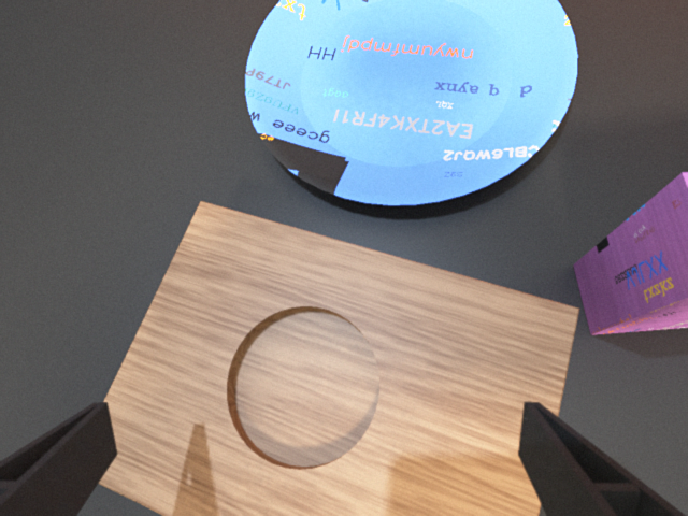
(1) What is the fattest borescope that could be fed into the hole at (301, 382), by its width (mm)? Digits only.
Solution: 50
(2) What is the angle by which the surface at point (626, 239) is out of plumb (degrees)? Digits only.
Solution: 0
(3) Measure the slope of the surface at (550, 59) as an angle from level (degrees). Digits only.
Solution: 27
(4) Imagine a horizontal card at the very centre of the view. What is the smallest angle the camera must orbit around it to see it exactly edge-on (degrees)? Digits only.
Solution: 69
